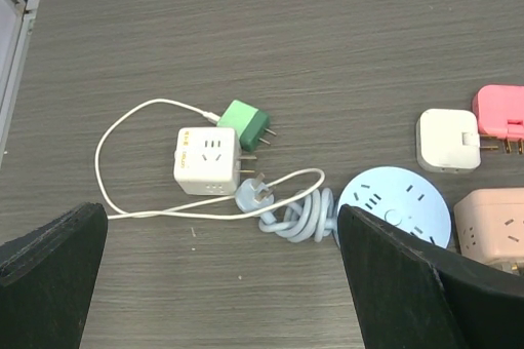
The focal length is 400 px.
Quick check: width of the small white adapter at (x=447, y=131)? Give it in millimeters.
The small white adapter at (x=447, y=131): about 59 mm.
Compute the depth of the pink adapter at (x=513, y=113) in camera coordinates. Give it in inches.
Approximately 15.6 in.
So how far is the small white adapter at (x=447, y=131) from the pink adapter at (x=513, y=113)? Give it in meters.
Roughly 0.067 m.
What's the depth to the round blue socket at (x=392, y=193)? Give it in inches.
Depth: 14.6 in.
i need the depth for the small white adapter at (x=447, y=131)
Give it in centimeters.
Close to 39.9 cm.
